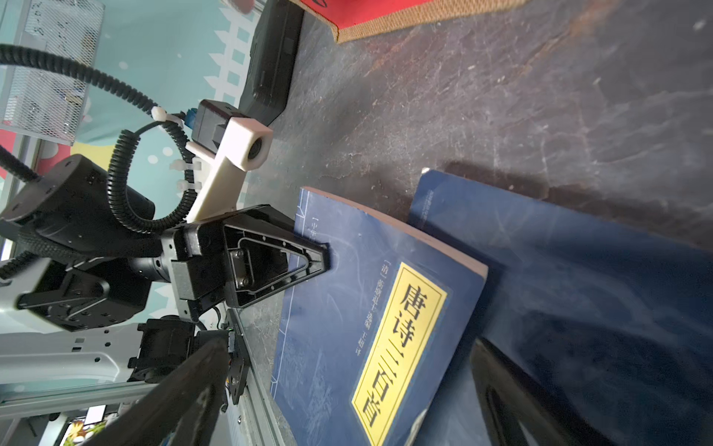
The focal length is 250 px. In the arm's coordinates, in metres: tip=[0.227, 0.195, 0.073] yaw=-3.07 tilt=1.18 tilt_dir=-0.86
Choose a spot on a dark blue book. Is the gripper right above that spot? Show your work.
Dark blue book: at (595, 309)
Going straight down, the gripper lands at: (416, 353)
Error right in the picture ≈ 0.062 m
Error up in the picture ≈ 0.017 m
Picture right, in the arm's axes = (cos(yaw), sin(yaw)) = (cos(-3.07), sin(-3.07)) = (-0.997, -0.072)
Picture up, in the arm's axes = (-sin(yaw), cos(yaw)) = (0.072, -0.997)
Move = error right * picture right + error up * picture up = 0.062 * (-0.997, -0.072) + 0.017 * (0.072, -0.997) = (-0.061, -0.021) m
Goal = tip + move = (0.227, 0.195) + (-0.061, -0.021) = (0.166, 0.174) m
Length of the move = sqrt((-0.061)^2 + (-0.021)^2) = 0.065 m
Lined up (within 0.02 m)? 0.065 >= 0.02, so no
